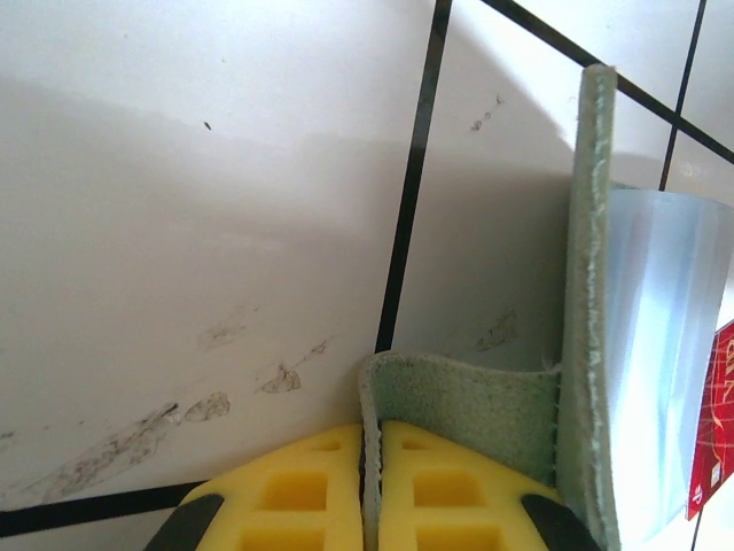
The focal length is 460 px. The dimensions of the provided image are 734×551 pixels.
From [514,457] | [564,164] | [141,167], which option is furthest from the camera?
[564,164]

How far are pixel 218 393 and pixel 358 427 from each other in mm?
28

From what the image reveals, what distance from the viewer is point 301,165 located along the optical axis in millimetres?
76

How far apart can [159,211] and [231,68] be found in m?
0.024

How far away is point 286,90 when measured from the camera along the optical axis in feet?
0.238

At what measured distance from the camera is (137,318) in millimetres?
66

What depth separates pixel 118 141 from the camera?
2.41 inches

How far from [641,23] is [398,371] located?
11.6 cm

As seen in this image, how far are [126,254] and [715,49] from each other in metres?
0.185

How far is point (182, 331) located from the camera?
0.070m

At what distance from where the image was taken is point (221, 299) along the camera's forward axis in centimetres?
7.2

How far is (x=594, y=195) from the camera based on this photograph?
0.080 meters

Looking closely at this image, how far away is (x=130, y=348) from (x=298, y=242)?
31 millimetres

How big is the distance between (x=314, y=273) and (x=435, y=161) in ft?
0.112

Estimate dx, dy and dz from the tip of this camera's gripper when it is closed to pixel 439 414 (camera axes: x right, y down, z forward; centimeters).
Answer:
(1.4, -0.5, 0.1)

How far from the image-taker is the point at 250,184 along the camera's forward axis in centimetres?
7.2

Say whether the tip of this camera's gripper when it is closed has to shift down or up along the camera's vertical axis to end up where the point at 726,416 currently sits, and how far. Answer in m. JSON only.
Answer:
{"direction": "down", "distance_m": 0.029}

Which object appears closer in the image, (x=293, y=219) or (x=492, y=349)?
(x=293, y=219)

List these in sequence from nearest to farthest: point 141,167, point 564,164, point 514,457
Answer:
point 141,167 < point 514,457 < point 564,164

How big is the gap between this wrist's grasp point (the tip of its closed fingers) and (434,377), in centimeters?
1.9

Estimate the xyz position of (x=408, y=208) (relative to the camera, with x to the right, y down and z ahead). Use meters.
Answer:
(0.009, -0.014, 0.090)

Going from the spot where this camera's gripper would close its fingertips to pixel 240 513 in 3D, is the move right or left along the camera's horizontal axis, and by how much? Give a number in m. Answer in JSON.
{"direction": "left", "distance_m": 0.018}

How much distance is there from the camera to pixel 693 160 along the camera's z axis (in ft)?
0.498

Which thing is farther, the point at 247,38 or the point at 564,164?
the point at 564,164

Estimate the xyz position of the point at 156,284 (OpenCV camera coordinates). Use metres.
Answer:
(-0.031, 0.001, 0.067)

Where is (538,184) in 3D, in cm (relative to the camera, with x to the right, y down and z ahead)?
(4.2, -2.3, 11.0)

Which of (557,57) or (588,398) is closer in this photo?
(588,398)
